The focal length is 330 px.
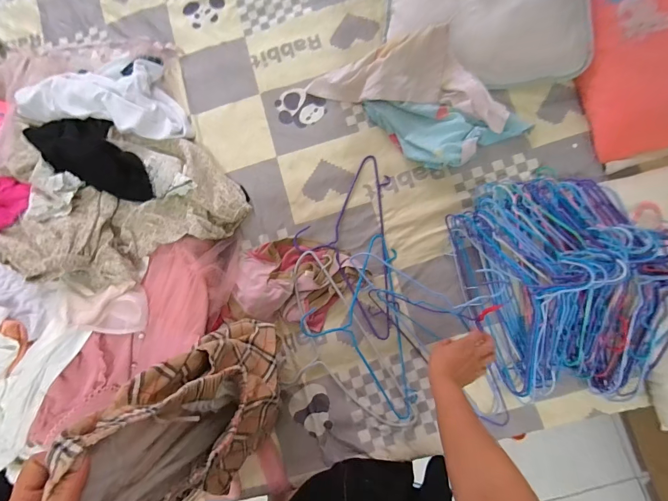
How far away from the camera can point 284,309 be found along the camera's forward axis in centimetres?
75.6

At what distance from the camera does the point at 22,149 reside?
0.773 m

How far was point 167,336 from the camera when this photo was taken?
696 mm

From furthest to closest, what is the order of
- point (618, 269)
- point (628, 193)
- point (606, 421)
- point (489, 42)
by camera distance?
point (606, 421) > point (489, 42) > point (628, 193) > point (618, 269)

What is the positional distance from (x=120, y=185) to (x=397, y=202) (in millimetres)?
638

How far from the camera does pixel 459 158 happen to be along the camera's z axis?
73.9cm

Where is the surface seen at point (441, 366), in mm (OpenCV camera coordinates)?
(174, 189, 544)

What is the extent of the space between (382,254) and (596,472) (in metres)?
1.054

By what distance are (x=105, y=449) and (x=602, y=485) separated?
55.87 inches

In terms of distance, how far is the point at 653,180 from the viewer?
655 mm

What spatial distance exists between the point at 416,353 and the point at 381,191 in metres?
0.379

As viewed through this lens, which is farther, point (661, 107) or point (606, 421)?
point (606, 421)

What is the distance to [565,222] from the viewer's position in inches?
26.68

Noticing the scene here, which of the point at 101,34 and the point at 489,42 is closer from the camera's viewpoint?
the point at 489,42

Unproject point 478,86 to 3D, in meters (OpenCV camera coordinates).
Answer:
(0.311, -0.353, 0.720)

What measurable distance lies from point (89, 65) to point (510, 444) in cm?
174.1

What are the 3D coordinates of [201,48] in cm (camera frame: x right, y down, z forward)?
(-35.3, -54.0, 89.3)

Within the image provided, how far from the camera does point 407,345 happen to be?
2.422 feet

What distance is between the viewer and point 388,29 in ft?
2.695

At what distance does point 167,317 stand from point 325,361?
1.146ft

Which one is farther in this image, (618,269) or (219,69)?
(219,69)

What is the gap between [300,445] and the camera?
28.34 inches

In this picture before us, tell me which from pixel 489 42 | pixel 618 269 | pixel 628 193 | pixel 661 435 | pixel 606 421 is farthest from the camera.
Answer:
pixel 606 421
